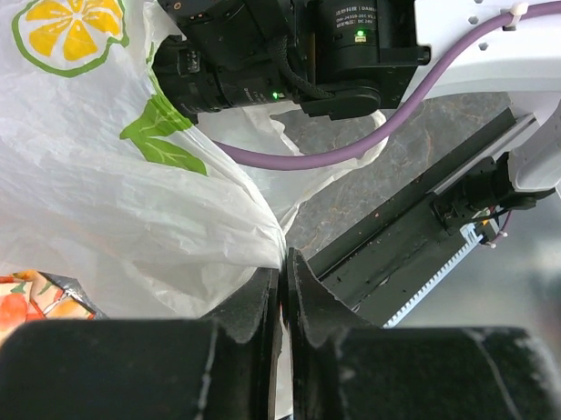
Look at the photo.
[request] Which is farther out, the point at (520, 83) or the point at (397, 298)?
[reply] the point at (397, 298)
[request] depth from camera for the point at (523, 37)
Give it in millimetres.
[reply] 223 mm
[request] Answer this for the image: the point at (42, 294) closer to the camera than the point at (397, 32)? Answer yes or no.
[reply] no
[request] Estimate depth: the point at (450, 37). Give it in millimetres.
[reply] 222 mm
